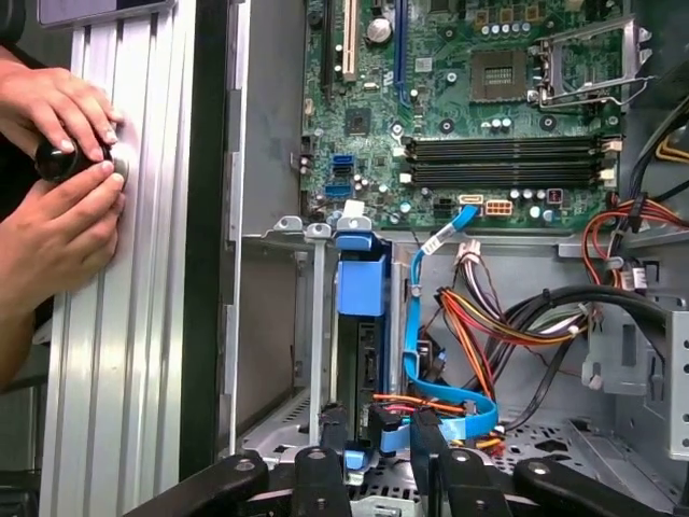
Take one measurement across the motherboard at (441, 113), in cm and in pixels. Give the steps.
Actual size ≈ 24.3 cm
Edge pixels: (304, 112), (622, 116)
Size in the image = √((622 − 304)² + (116 − 112)²) = 318 px
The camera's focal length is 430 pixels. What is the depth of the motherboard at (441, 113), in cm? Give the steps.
Depth = focal length × actual size ÷ size in the image = 430 × 24.3 ÷ 318 = 32.9 cm
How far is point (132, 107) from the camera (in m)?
0.426
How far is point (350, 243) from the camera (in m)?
0.206
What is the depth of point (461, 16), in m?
0.338
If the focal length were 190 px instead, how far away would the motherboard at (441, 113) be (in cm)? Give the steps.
Depth = focal length × actual size ÷ size in the image = 190 × 24.3 ÷ 318 = 14.5 cm
